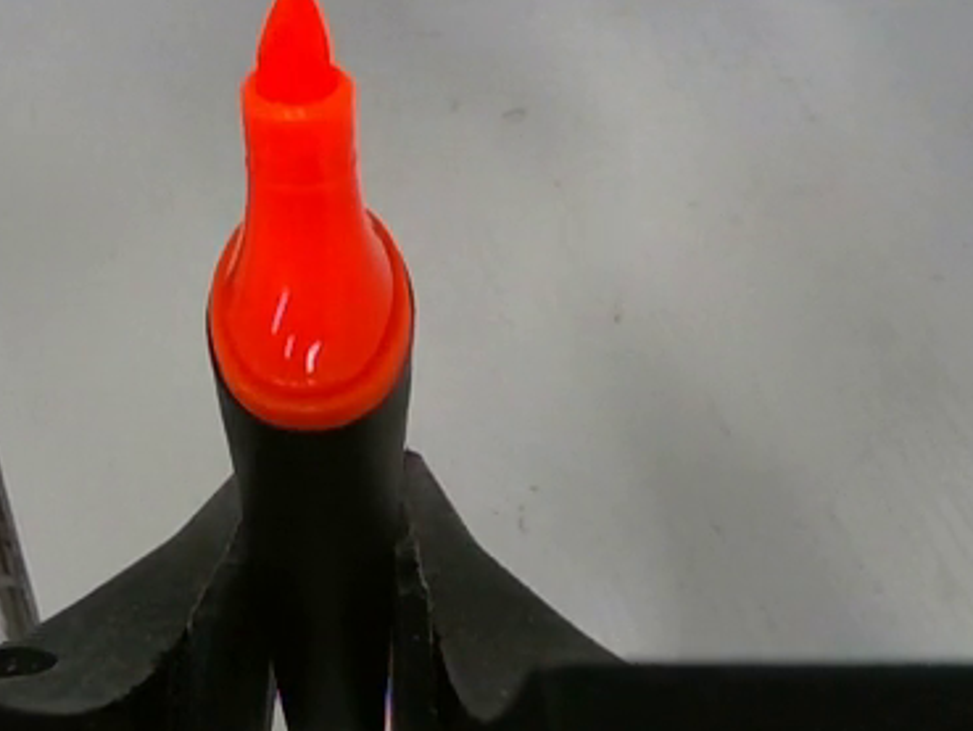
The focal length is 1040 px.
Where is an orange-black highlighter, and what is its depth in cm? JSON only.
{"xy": [309, 307], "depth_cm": 7.7}
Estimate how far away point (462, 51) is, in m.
0.30
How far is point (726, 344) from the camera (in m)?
0.25
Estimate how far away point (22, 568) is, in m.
0.33
